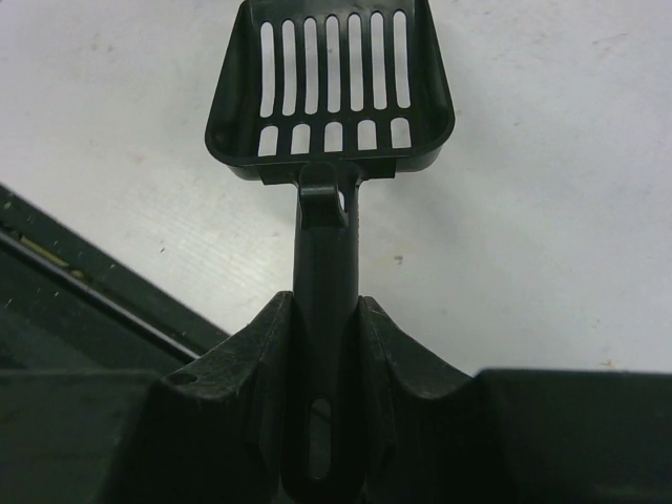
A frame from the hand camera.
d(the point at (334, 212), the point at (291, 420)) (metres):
0.064
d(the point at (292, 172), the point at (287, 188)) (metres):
0.113
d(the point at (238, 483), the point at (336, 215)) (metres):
0.085
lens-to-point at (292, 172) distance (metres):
0.161
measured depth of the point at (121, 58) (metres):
0.271
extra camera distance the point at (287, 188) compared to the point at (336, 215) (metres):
0.138
